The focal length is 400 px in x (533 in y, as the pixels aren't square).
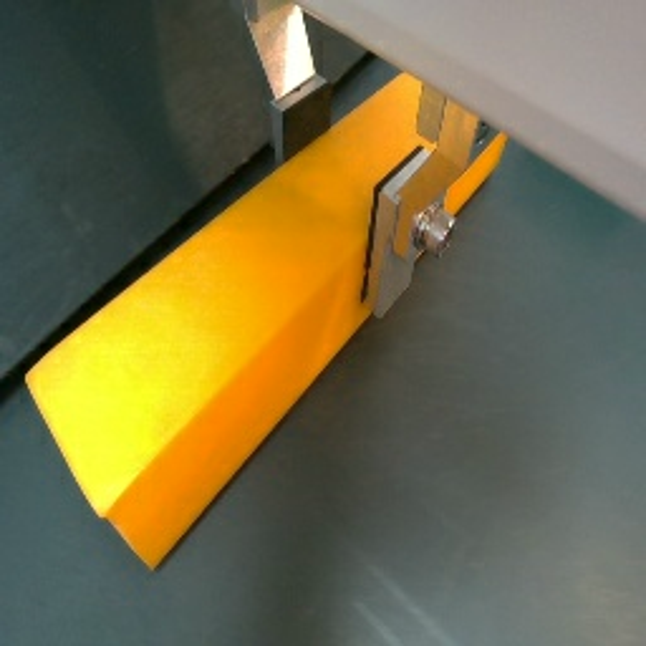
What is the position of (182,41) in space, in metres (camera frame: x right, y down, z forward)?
(-0.057, -0.091, 0.167)

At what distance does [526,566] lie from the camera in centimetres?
11.9

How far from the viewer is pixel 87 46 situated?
0.14m

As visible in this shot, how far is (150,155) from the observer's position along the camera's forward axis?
0.522ft

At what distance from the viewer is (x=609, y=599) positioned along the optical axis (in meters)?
0.12

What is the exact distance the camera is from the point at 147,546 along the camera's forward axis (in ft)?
0.33

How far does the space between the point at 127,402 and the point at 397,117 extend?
120mm

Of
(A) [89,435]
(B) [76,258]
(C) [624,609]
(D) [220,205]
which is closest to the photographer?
(A) [89,435]

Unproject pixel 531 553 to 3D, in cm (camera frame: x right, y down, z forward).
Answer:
(6.6, 5.3, 12.0)

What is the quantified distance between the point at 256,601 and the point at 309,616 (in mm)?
15

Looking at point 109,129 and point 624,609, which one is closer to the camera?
point 624,609

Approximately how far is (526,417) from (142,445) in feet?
0.41

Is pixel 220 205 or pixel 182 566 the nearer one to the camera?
pixel 182 566

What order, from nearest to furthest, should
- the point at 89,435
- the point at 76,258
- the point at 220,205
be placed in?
1. the point at 89,435
2. the point at 76,258
3. the point at 220,205

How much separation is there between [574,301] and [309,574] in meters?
0.14

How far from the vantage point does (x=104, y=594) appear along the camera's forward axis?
111mm

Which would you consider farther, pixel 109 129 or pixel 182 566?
pixel 109 129

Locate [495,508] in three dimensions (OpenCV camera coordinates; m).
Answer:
(0.058, 0.044, 0.126)

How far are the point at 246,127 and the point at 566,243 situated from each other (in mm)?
156

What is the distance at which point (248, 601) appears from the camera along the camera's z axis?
0.11m

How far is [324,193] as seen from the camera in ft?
0.42

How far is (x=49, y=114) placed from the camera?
137mm

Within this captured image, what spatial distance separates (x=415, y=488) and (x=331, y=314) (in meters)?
0.05
